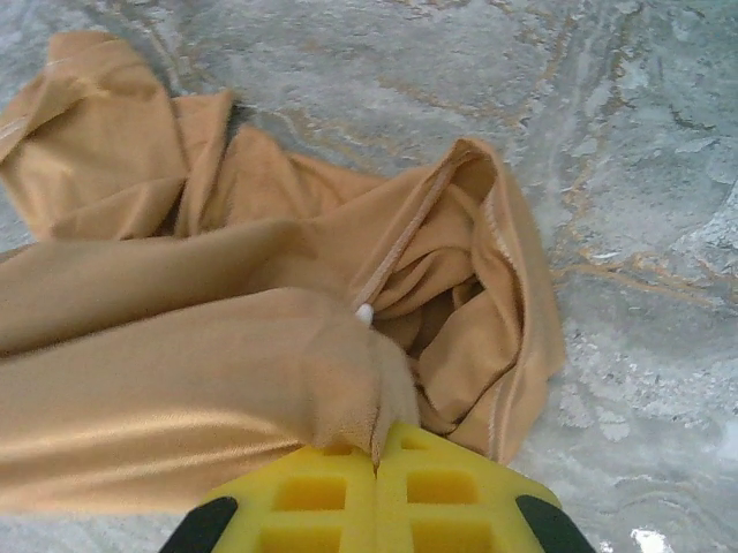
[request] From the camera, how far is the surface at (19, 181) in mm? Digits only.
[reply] 266
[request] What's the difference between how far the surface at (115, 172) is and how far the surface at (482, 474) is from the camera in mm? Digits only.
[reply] 181
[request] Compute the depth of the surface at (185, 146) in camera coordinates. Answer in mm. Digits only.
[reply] 257
